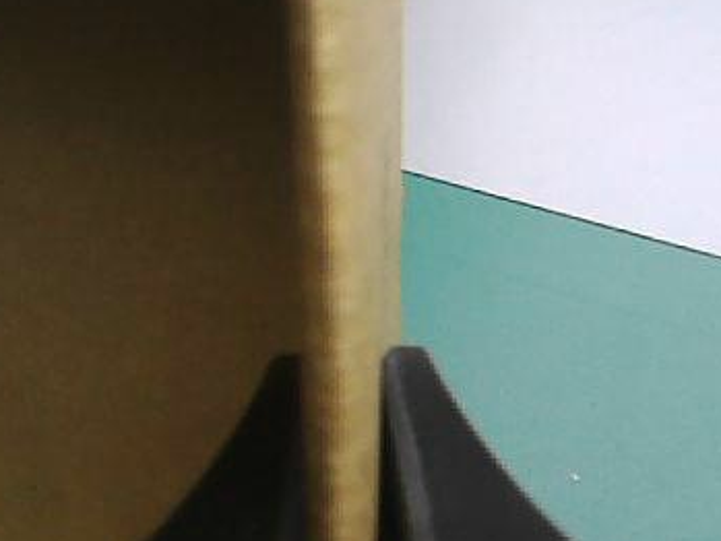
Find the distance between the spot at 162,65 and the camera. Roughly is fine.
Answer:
0.19 m.
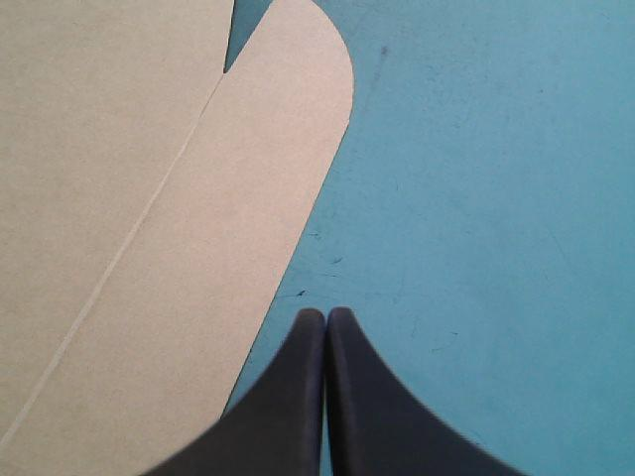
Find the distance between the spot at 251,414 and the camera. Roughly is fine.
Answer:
0.08 m.
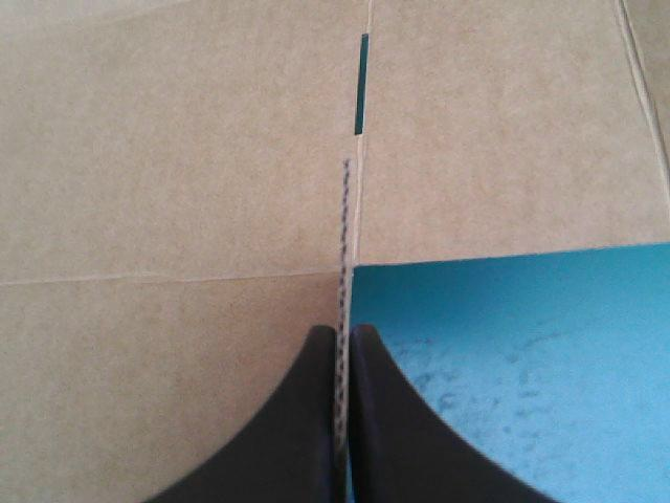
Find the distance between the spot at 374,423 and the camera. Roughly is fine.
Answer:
0.08 m.
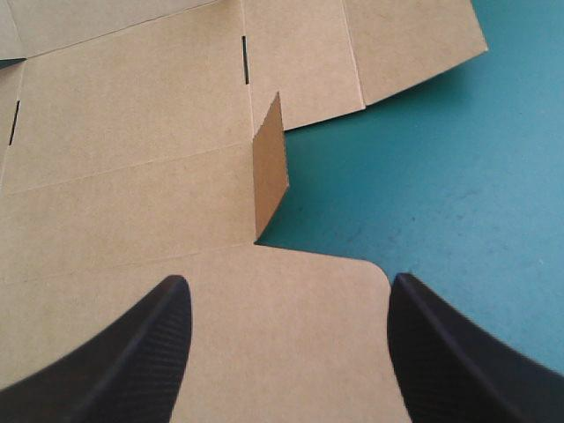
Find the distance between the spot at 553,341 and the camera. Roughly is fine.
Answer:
0.27 m.
